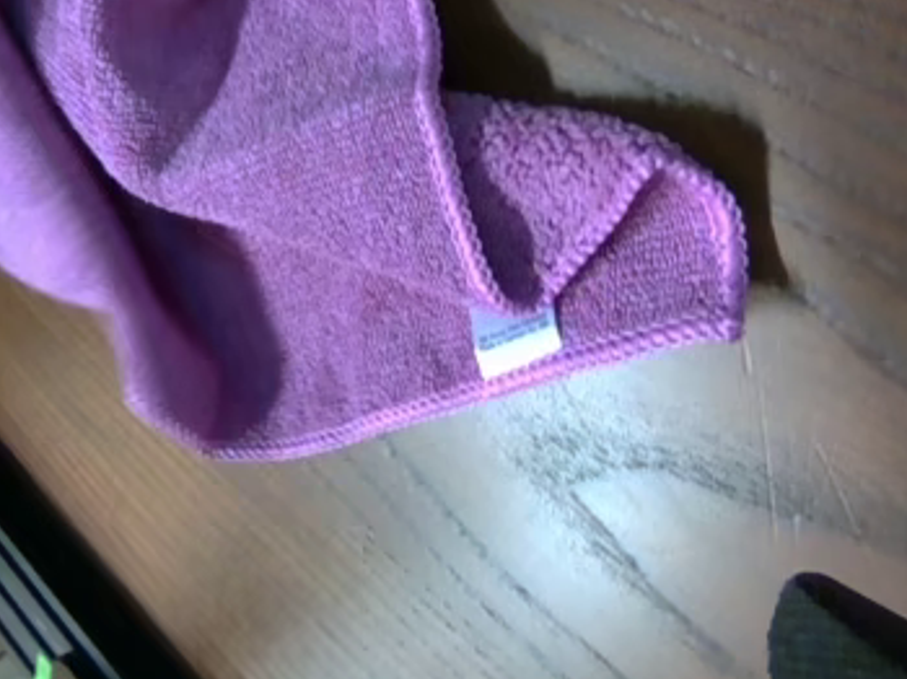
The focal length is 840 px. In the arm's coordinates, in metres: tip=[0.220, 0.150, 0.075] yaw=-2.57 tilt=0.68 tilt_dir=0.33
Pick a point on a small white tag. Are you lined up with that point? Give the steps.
Small white tag: at (514, 340)
Going straight down, the gripper lands at: (638, 408)
Offset right in the picture ≈ -0.025 m
Offset up in the picture ≈ 0.010 m
Picture right, in the arm's axes = (cos(yaw), sin(yaw)) = (cos(-2.57), sin(-2.57)) = (-0.841, -0.541)
Picture up, in the arm's axes = (-sin(yaw), cos(yaw)) = (0.541, -0.841)
Move = offset right * picture right + offset up * picture up = -0.025 * (-0.841, -0.541) + 0.010 * (0.541, -0.841) = (0.026, 0.005) m
Target = tip + move = (0.220, 0.150) + (0.026, 0.005) = (0.246, 0.155) m
Length of the move = sqrt(0.026^2 + 0.005^2) = 0.026 m
Lined up (within 0.02 m)? 0.026 >= 0.02, so no
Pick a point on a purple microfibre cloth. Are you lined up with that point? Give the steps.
Purple microfibre cloth: at (239, 185)
Going straight down, the gripper lands at: (638, 408)
Offset right in the picture ≈ -0.082 m
Offset up in the picture ≈ 0.039 m
Picture right, in the arm's axes = (cos(yaw), sin(yaw)) = (cos(-2.57), sin(-2.57)) = (-0.841, -0.541)
Picture up, in the arm's axes = (-sin(yaw), cos(yaw)) = (0.541, -0.841)
Move = offset right * picture right + offset up * picture up = -0.082 * (-0.841, -0.541) + 0.039 * (0.541, -0.841) = (0.090, 0.012) m
Target = tip + move = (0.220, 0.150) + (0.090, 0.012) = (0.310, 0.162) m
Length of the move = sqrt(0.090^2 + 0.012^2) = 0.091 m
Lined up (within 0.02 m)? 0.091 >= 0.02, so no
